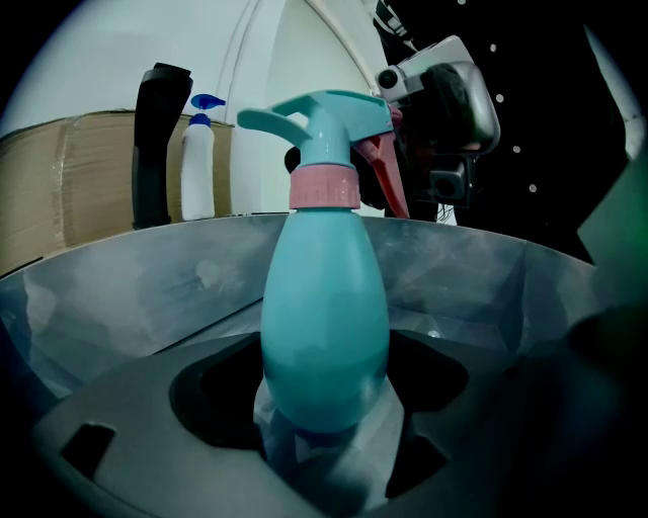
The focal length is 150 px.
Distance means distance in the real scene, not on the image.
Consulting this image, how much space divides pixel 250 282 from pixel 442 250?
26.4 cm

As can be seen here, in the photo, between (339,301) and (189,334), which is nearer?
(339,301)

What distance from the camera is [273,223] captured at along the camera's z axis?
0.228 m

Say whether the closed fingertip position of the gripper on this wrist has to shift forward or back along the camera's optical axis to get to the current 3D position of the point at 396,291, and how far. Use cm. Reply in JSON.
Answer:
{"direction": "forward", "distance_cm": 10.1}

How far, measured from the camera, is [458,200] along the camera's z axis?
109mm

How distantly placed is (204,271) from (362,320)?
0.585 feet

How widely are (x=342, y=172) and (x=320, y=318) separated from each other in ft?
0.195

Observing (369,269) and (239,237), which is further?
(239,237)

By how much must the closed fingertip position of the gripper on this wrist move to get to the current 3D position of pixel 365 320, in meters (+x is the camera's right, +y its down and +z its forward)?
(0.007, -0.029, -0.055)

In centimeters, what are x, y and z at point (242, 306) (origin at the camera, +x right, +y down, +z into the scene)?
(-11.9, 7.1, 20.0)

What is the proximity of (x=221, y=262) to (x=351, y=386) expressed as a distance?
184 millimetres

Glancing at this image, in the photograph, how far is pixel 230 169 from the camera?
0.268m

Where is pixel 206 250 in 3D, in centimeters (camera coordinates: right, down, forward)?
(-13.4, -0.8, 14.7)

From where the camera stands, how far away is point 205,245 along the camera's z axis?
5.72 inches

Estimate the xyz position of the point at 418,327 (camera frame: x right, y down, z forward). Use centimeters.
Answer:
(12.2, 9.2, 17.1)

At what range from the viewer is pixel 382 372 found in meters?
0.061

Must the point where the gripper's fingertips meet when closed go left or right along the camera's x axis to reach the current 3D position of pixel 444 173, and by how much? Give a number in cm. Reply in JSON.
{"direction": "right", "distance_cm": 8.9}

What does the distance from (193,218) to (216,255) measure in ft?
0.165

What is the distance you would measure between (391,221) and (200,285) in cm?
24.7

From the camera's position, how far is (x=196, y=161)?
4.89 inches

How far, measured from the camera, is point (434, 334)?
0.507 ft

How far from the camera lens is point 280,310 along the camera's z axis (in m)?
0.059

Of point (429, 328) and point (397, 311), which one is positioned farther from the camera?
point (397, 311)

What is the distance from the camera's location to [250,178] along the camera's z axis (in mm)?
314

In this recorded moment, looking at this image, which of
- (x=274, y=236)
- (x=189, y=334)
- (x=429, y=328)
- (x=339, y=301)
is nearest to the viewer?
(x=339, y=301)

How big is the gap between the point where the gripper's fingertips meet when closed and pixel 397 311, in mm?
143

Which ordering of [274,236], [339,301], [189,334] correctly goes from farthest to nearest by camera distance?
[274,236]
[189,334]
[339,301]
